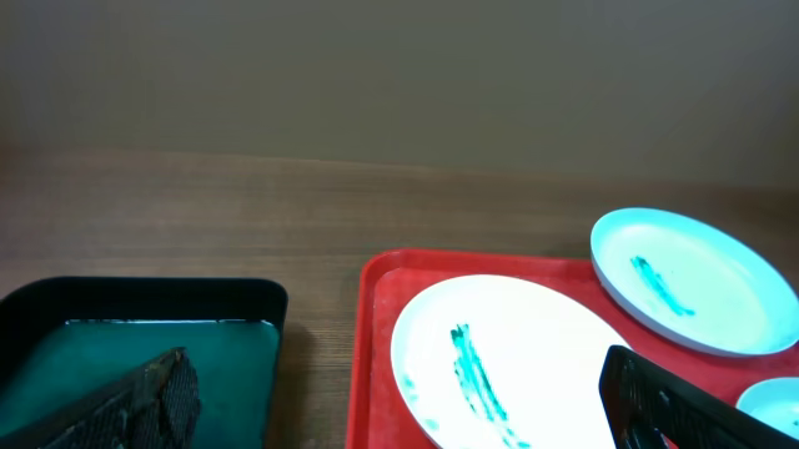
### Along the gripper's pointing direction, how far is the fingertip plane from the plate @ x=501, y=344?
Along the gripper's pointing direction, the plate @ x=501, y=344 lies ahead of the fingertips by 18.1 cm.

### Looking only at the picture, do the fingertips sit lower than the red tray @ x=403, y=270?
Yes.

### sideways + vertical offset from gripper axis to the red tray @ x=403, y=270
To center the red tray @ x=403, y=270 on the tool axis, the gripper moves 0.3 cm to the right and 14.4 cm down.

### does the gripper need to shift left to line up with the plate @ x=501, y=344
No

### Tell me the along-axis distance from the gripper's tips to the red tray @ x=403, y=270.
Depth-wise, along the approach, the red tray @ x=403, y=270 lies in front of the fingers by 27.0 cm.

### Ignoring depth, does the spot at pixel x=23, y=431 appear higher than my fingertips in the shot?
No.

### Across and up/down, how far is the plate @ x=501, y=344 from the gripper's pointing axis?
To center the plate @ x=501, y=344 on the tool axis, the gripper moves 8.2 cm to the right and 15.9 cm down.

